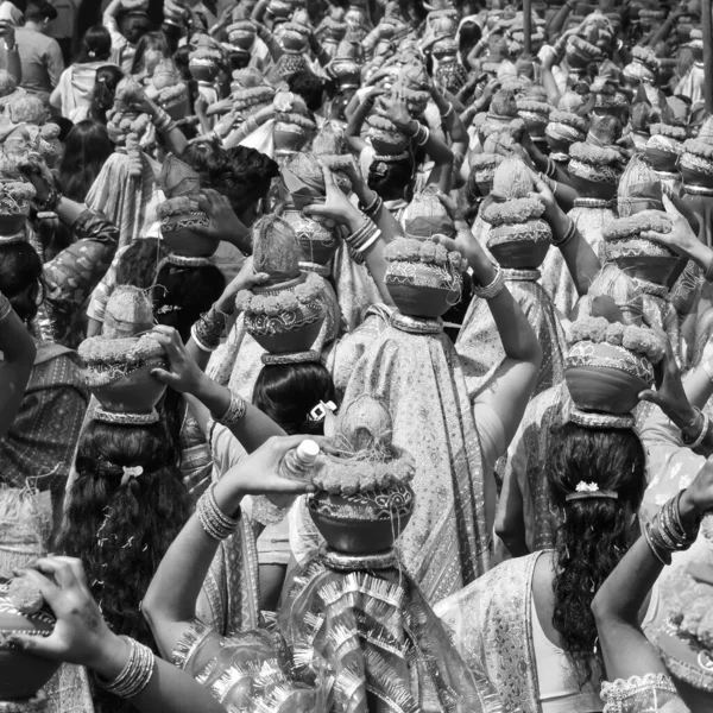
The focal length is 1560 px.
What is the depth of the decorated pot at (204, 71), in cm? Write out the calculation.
Opposite edges: (188, 69), (220, 69)
True size ≈ 21.7 cm
Size in the image = 220 − 188 = 32 px
Distance from the camera = focal length × true size ÷ size in the image = 1560 × 21.7 ÷ 32 = 1057.9 cm
